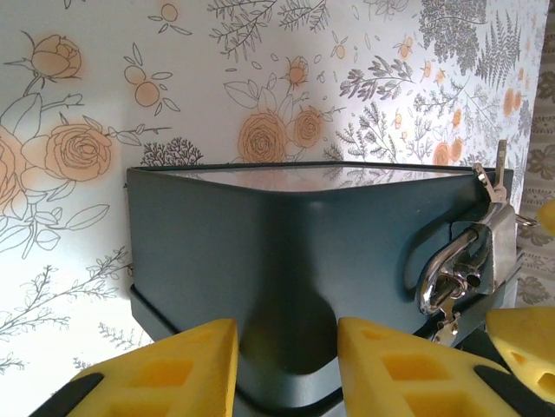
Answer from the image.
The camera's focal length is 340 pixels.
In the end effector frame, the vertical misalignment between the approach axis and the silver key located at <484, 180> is 0.019m up.
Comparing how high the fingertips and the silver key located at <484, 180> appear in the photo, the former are lower.
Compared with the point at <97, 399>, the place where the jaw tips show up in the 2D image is higher.
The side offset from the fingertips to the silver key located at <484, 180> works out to 0.087m to the right.
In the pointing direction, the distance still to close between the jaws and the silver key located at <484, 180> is 0.067m.
